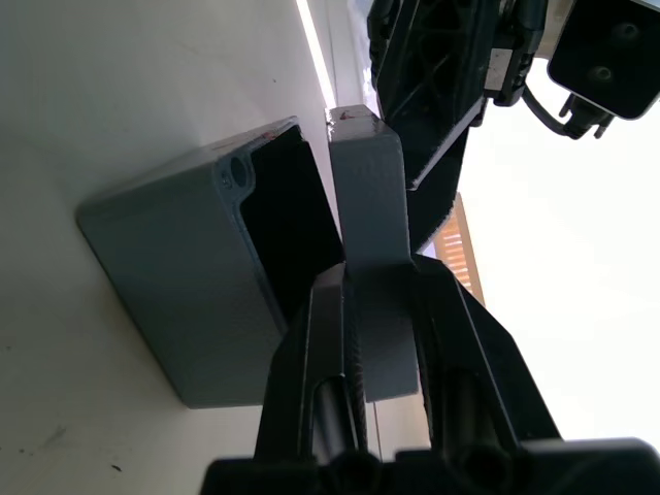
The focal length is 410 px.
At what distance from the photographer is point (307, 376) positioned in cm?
6.4

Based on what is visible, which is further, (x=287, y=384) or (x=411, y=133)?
(x=411, y=133)

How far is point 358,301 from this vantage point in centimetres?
9.6

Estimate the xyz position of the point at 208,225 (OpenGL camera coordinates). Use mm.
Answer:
(-29, 5, -97)

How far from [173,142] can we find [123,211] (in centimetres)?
6.3

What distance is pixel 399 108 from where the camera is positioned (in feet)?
0.335

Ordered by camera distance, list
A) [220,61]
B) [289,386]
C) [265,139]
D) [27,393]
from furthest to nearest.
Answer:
[220,61]
[265,139]
[27,393]
[289,386]

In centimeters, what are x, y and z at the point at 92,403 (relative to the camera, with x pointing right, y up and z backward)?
(-6.0, -4.0, -10.1)

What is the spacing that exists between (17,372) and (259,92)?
21.5 cm

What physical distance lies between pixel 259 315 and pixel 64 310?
1.85 inches

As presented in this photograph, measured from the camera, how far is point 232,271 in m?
0.102

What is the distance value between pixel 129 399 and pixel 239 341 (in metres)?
0.035

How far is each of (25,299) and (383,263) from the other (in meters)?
0.080

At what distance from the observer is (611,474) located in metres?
0.045

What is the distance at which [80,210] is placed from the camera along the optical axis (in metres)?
0.104

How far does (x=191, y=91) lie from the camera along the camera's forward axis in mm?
171

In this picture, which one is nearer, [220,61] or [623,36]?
[623,36]

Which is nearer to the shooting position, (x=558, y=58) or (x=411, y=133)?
(x=411, y=133)

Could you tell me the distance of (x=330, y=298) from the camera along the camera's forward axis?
84 millimetres

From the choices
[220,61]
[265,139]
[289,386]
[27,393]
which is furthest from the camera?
[220,61]

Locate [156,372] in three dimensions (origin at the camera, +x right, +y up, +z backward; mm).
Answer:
(-53, -39, -123)

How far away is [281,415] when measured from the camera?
60mm

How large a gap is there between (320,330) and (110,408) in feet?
0.233
